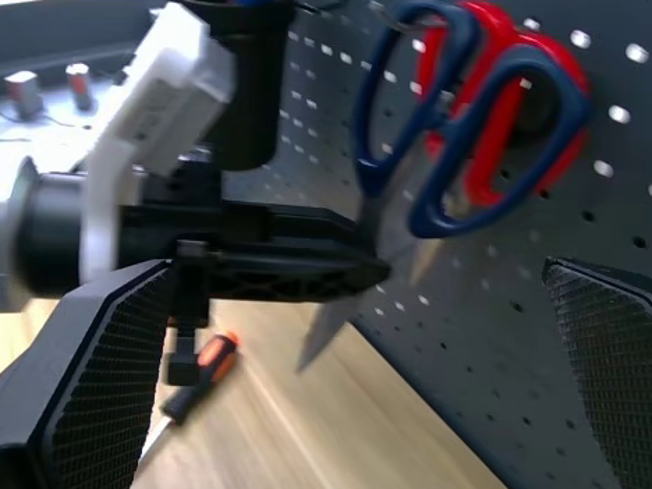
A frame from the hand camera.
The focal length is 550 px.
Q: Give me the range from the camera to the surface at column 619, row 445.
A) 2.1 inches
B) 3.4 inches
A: B)
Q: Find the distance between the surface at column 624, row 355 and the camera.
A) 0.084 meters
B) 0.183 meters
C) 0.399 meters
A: A)
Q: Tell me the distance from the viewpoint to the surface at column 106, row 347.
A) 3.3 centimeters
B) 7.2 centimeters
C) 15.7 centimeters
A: B)
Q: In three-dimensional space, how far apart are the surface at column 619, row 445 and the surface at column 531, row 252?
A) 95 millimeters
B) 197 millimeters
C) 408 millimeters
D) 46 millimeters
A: B)
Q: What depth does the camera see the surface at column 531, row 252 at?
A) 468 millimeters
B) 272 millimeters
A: B)
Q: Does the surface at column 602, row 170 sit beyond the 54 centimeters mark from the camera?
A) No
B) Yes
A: A)
